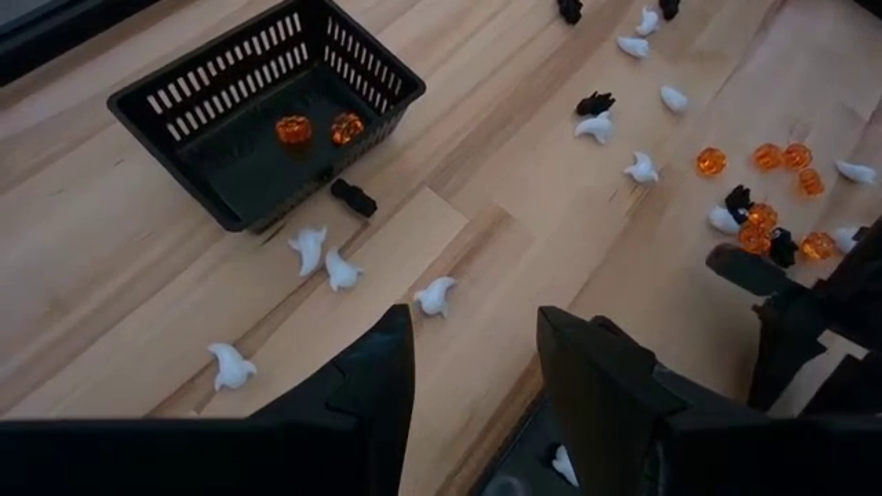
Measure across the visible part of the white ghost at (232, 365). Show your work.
True size ~ 2.4 cm
Edge pixels: (230, 346), (236, 387)
Size in the image = sqrt((236 - 230)**2 + (387 - 346)**2) = 41 px
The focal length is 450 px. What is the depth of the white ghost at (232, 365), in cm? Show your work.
Depth = focal length * true size / size in the image = 450 * 2.4 / 41 = 26.3 cm
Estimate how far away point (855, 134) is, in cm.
43.8
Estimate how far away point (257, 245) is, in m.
0.293
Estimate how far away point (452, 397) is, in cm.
28.3
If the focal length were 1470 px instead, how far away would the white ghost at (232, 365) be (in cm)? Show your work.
Depth = focal length * true size / size in the image = 1470 * 2.4 / 41 = 86.0 cm
